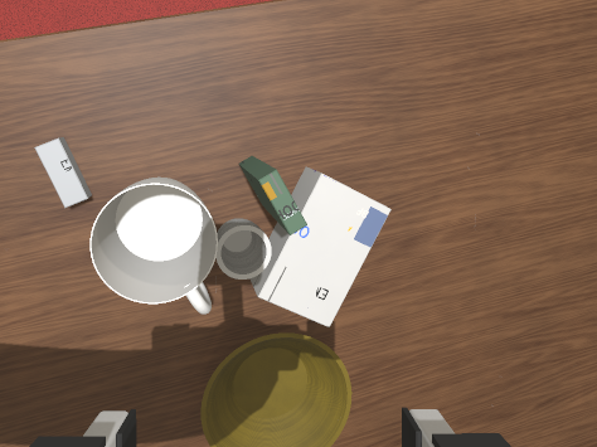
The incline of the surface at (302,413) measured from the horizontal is 49°.
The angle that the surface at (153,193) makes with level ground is 0°.
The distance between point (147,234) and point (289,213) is 153 millimetres.
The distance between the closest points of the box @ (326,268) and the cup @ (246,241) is 6 millimetres.
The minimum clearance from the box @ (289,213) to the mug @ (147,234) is 41 millimetres.
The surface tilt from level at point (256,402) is 0°.
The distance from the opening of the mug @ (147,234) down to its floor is 80 millimetres.
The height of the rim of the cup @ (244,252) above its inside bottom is 48 millimetres.
